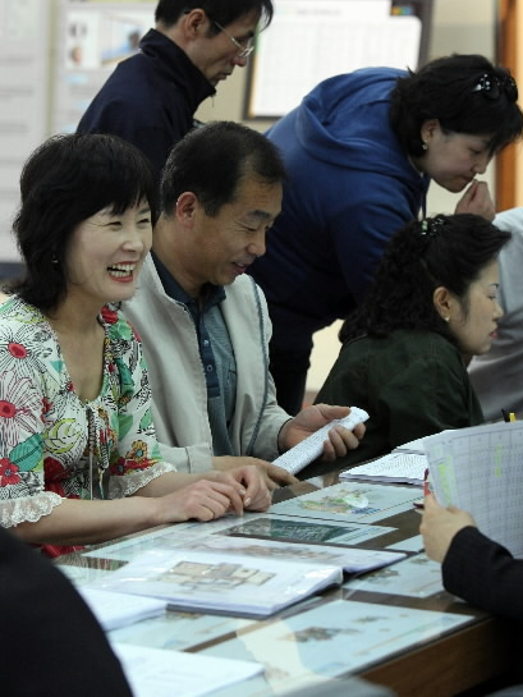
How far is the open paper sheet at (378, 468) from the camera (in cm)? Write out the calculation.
Edges: (341, 474), (424, 480)
Actual span: about 14.2 cm
Span in pixels = sqrt((424 - 341)^2 + (480 - 474)^2) = 83 px
Focal length: about 2350 px
Depth = focal length * actual span / span in pixels = 2350 * 14.2 / 83 = 402.0 cm
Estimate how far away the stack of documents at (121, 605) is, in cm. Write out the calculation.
Edges: (79, 591), (166, 607)
Actual span: about 9.7 cm
Span in pixels = sqrt((166 - 79)^2 + (607 - 591)^2) = 88 px
Depth = focal length * actual span / span in pixels = 2350 * 9.7 / 88 = 259.0 cm
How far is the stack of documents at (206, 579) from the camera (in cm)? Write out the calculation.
Edges: (114, 571), (320, 592)
Actual span: about 24.3 cm
Span in pixels = sqrt((320 - 114)^2 + (592 - 571)^2) = 207 px
Depth = focal length * actual span / span in pixels = 2350 * 24.3 / 207 = 275.9 cm
